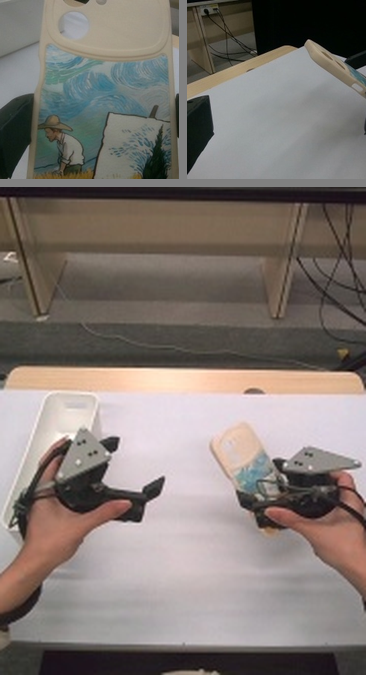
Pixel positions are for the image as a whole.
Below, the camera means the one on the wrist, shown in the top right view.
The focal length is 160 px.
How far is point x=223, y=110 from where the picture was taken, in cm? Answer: 34.7 cm or so.
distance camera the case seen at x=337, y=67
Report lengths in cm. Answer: Close to 18.7 cm.
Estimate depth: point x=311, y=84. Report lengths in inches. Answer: I'd estimate 16.6 in.
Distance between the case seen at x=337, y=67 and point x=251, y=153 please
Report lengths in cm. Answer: 18.8 cm or so.
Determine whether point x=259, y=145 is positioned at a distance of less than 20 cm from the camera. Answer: Nope
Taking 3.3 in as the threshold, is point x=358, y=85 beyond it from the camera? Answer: Yep
